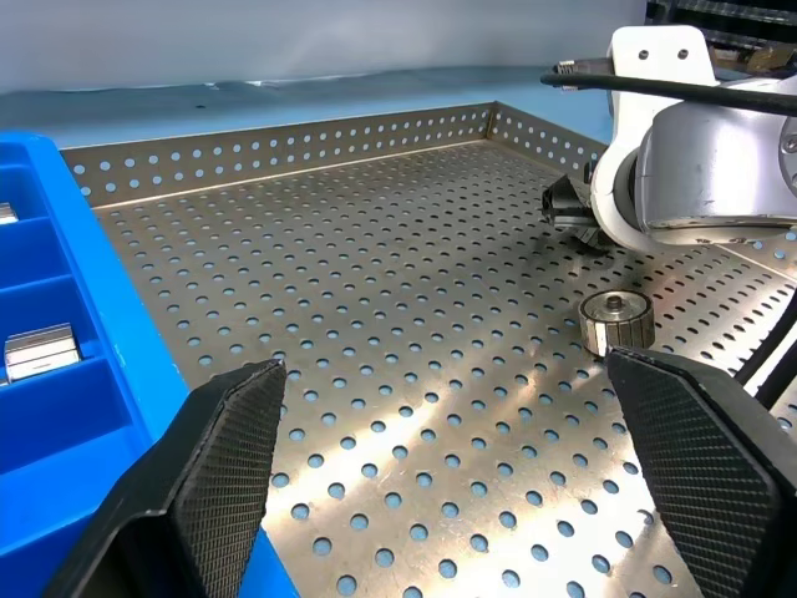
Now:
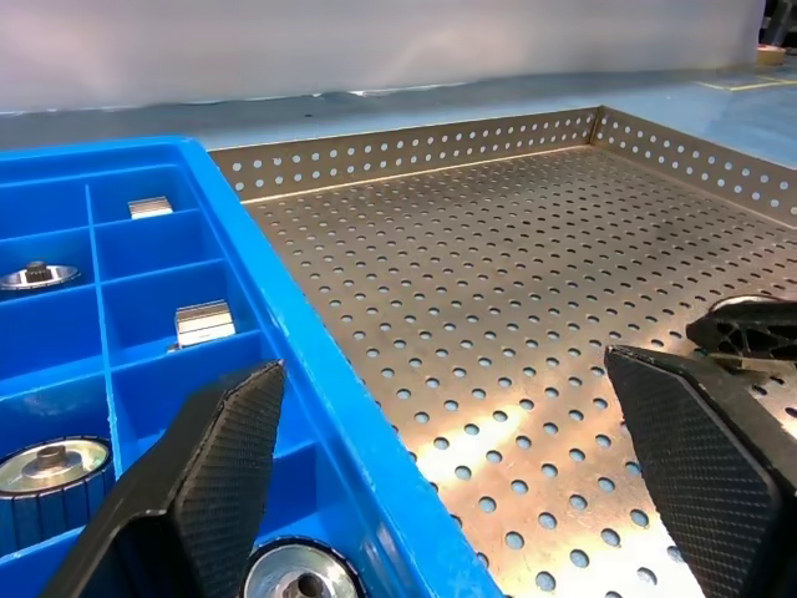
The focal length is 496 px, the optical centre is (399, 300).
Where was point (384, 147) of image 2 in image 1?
[273, 143]
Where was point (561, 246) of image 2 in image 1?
[451, 243]
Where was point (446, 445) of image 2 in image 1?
[321, 462]
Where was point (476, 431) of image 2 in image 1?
[352, 445]
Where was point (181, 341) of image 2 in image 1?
[11, 375]
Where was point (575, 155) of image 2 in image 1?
[472, 149]
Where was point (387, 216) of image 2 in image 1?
[276, 216]
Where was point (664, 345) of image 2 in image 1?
[543, 341]
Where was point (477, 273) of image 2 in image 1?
[365, 275]
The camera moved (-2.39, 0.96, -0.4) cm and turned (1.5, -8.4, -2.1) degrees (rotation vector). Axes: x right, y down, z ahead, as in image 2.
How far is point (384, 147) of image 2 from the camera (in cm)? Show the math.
In image 1: (273, 143)
Lens distortion: small
Without the rotation = (273, 143) rotated by (-1.5, 8.4, 2.1) degrees = (354, 158)
Shift in x = 354 - 384 = -30 px
Pixels from centre = 354 - 399 = -45 px
Depth = (focal length · move right - pixels from centre · move ahead) / shift = (496 · (-2.39) - (-45) · (-0.4)) / (-30) = (-1185.44 - 18) / (-30) = -1203.44 / (-30) = 40.1 cm
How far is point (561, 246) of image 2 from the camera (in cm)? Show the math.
In image 1: (451, 243)
Lens distortion: small
Without the rotation = (451, 243) rotated by (-1.5, 8.4, 2.1) degrees = (528, 258)
Shift in x = 528 - 561 = -33 px
Pixels from centre = 528 - 399 = 129 px
Depth = (focal length · move right - pixels from centre · move ahead) / shift = (496 · (-2.39) - 129 · (-0.4)) / (-33) = (-1185.44 - (-51.6)) / (-33) = -1133.84 / (-33) = 34.4 cm
